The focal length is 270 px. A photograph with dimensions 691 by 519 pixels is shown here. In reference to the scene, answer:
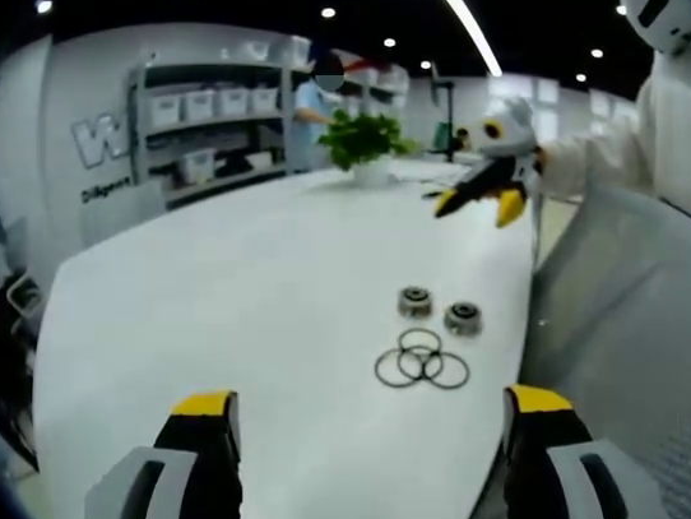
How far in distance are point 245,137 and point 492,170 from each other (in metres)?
2.995

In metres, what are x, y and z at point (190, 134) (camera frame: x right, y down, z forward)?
(-1.568, -1.245, 2.184)

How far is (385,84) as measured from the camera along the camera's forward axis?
11.891ft

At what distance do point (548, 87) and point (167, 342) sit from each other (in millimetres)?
5679

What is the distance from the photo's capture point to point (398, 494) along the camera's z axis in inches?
4.88

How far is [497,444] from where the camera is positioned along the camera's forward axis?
144mm

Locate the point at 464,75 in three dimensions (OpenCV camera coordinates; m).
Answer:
(2.192, -3.554, 3.946)

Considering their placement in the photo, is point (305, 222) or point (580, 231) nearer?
point (580, 231)

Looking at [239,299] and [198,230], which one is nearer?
[239,299]

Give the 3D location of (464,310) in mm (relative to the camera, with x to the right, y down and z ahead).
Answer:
(128, 55, 269)

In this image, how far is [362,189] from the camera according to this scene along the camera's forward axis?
0.960 meters

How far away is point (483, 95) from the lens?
3882 mm

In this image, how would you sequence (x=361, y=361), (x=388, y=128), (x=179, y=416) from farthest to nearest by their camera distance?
1. (x=388, y=128)
2. (x=361, y=361)
3. (x=179, y=416)

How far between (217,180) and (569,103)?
5466 millimetres

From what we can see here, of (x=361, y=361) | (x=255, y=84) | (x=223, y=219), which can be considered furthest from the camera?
(x=255, y=84)

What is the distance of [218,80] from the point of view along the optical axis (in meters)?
2.113

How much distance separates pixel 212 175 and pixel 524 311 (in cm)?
253.8

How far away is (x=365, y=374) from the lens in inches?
8.94

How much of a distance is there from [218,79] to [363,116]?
219.9cm

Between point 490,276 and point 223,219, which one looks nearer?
point 490,276

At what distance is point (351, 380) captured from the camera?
0.221m

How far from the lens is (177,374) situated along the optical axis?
0.223m

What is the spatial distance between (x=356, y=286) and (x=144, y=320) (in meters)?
0.314
